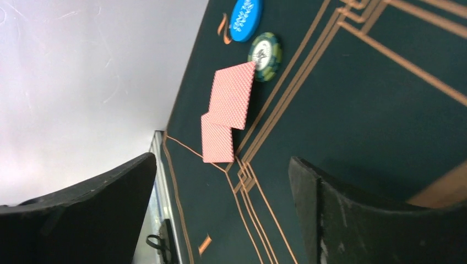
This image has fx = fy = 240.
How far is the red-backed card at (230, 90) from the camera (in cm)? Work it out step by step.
Actual size ≈ 6.3 cm
Edges: (225, 125), (235, 65)
Apparent size = √((235 − 225)² + (125 − 65)²) = 61 px
Distance = focal length × actual size / apparent size = 240 × 6.3 / 61 = 24.8 cm
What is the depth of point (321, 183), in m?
0.096
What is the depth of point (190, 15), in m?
0.379
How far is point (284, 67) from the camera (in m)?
0.193
